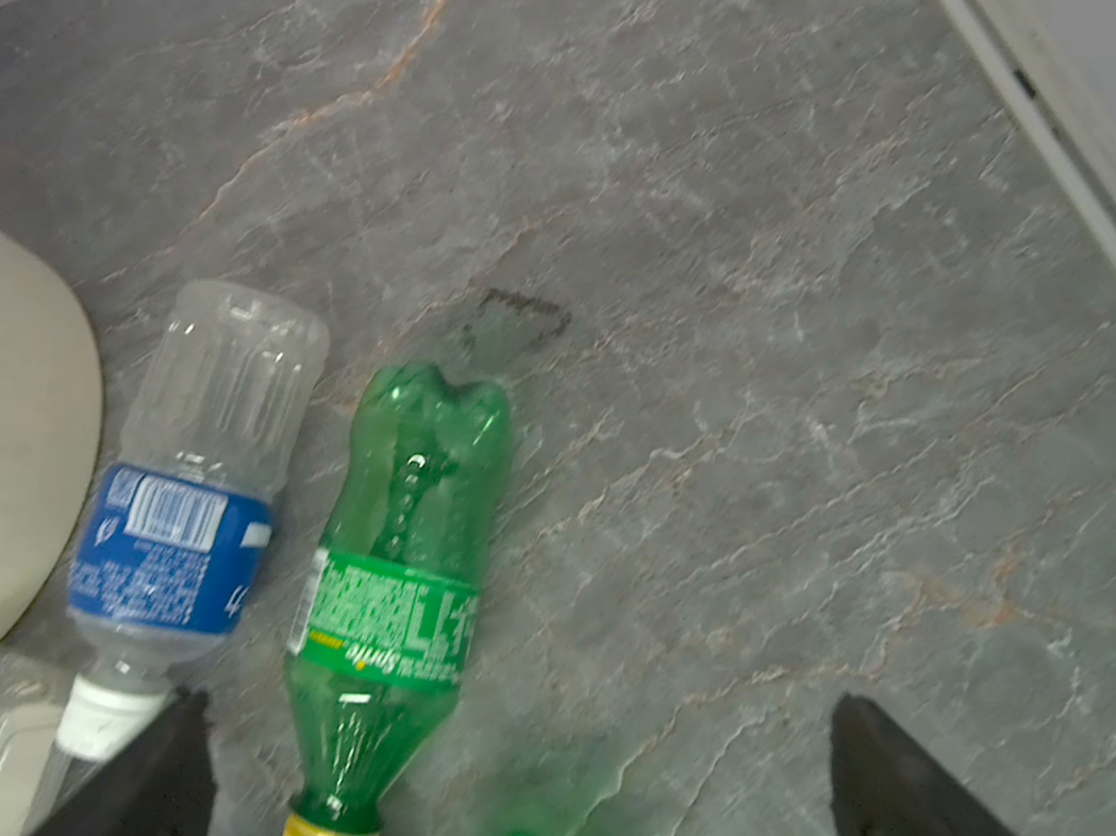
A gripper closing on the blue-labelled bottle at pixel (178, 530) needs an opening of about 6.1 cm.
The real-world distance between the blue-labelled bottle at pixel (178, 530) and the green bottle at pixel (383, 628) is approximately 8.2 cm.
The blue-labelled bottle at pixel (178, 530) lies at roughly 24.9 cm from the camera.
